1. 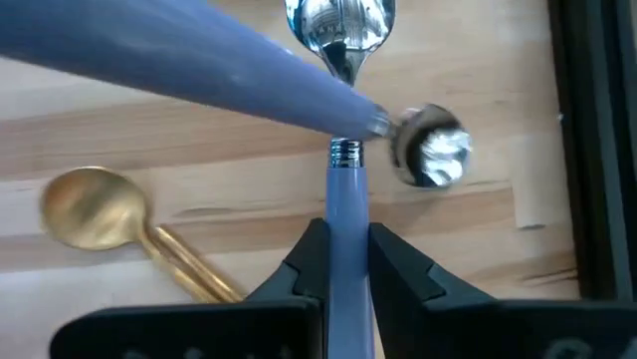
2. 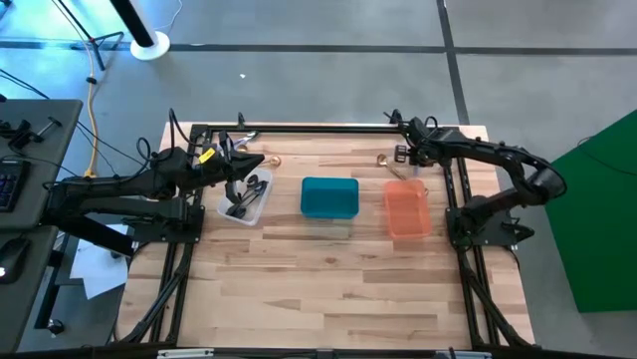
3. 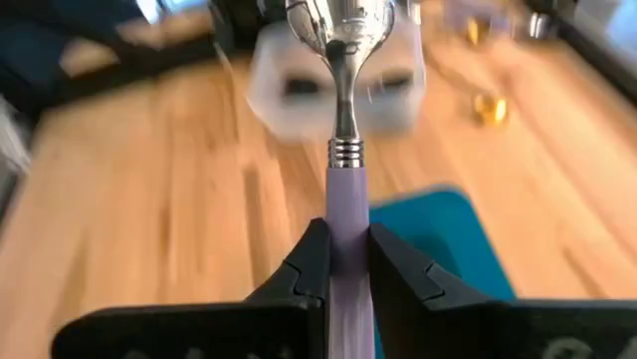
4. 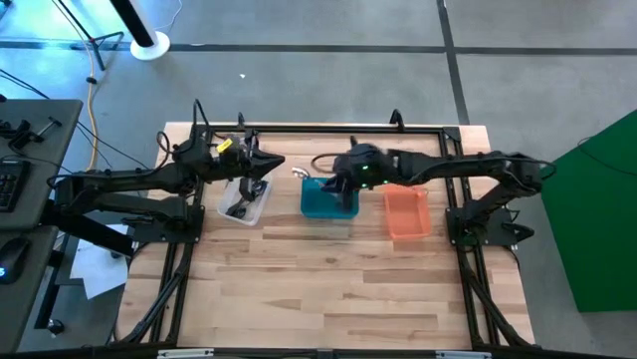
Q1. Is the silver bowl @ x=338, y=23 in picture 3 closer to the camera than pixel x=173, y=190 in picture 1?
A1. yes

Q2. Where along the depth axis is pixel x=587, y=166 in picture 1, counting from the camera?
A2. 0.147 meters

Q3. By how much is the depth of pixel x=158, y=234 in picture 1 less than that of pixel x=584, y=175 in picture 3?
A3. 0.140 meters

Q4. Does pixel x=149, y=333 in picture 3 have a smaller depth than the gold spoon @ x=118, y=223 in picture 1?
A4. yes

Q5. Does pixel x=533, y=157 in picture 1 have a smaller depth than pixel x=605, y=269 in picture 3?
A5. yes

